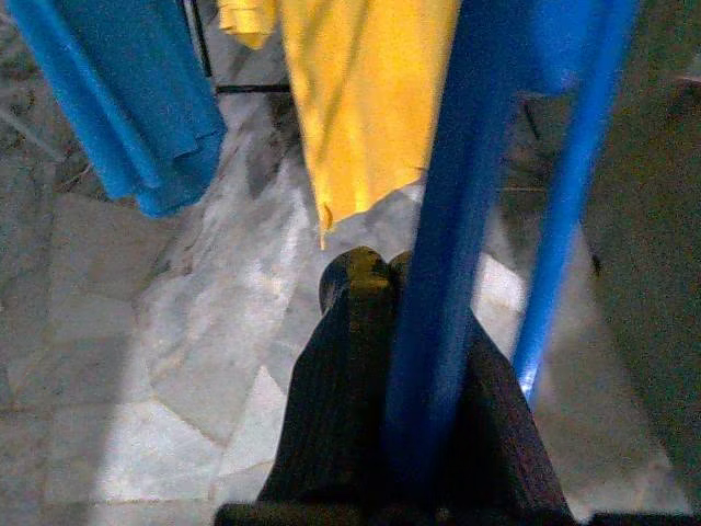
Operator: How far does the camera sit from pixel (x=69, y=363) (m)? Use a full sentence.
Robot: In this image, the depth of pixel (x=69, y=363) is roughly 0.803 meters.
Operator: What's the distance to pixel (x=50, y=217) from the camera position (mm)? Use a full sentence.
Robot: Looking through the camera, pixel (x=50, y=217) is about 965 millimeters away.
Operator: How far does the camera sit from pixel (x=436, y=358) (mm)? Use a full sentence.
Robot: The estimated depth of pixel (x=436, y=358) from the camera is 56 millimeters.
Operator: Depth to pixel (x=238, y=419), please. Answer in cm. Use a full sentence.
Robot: Pixel (x=238, y=419) has a depth from the camera of 72.4 centimeters.
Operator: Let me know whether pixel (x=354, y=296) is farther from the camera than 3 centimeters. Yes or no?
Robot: Yes
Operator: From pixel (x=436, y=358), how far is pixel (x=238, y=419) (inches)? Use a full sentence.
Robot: The direct distance between pixel (x=436, y=358) and pixel (x=238, y=419) works out to 29.1 inches.
